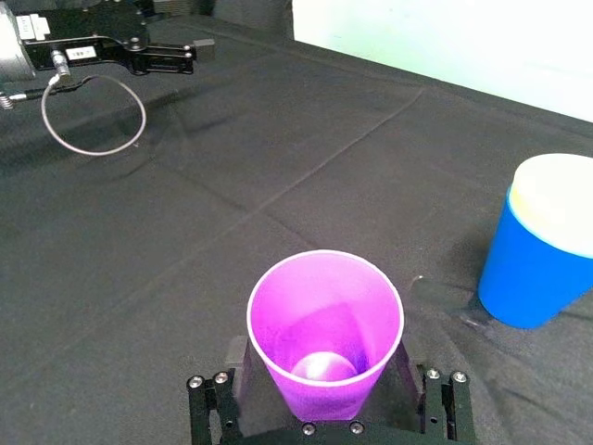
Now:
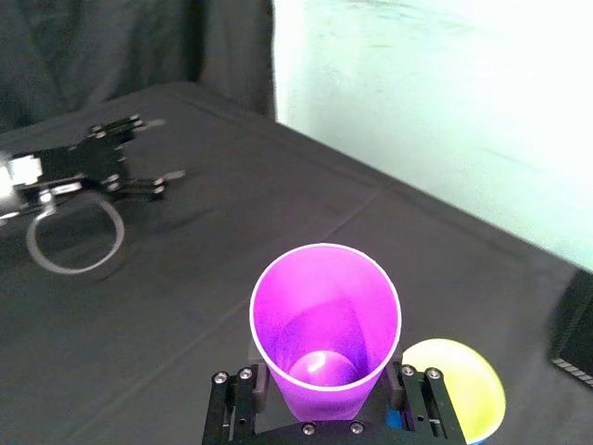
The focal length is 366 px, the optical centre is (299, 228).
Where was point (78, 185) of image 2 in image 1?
[93, 51]
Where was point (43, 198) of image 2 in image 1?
[53, 60]
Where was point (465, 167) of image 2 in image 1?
[504, 88]
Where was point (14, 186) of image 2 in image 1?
[21, 44]
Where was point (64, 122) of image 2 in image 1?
hidden
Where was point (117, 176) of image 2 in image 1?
[137, 39]
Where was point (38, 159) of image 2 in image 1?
[45, 18]
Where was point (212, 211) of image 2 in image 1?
[240, 114]
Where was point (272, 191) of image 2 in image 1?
[304, 95]
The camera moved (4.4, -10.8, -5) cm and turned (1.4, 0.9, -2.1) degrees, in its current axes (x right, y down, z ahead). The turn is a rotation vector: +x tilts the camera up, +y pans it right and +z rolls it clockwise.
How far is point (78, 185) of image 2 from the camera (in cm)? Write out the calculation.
Match in image 1: (93, 51)
Lens distortion: small
Without the rotation = (93, 51) rotated by (-1.4, -0.9, 2.1) degrees = (94, 53)
Shift in y = 53 - 185 = -132 px
Pixels from centre = 53 - 228 = -175 px
Depth = (focal length * move down - pixels from centre * move ahead) / shift = (366 * (-10.8) - (-175) * (-5)) / (-132) = (-3952.8 - 875) / (-132) = -4827.8 / (-132) = 36.6 cm
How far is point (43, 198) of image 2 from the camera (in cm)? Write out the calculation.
Match in image 1: (53, 60)
Lens distortion: small
Without the rotation = (53, 60) rotated by (-1.4, -0.9, 2.1) degrees = (54, 60)
Shift in y = 60 - 198 = -138 px
Pixels from centre = 60 - 228 = -168 px
Depth = (focal length * move down - pixels from centre * move ahead) / shift = (366 * (-10.8) - (-168) * (-5)) / (-138) = (-3952.8 - 840) / (-138) = -4792.8 / (-138) = 34.7 cm
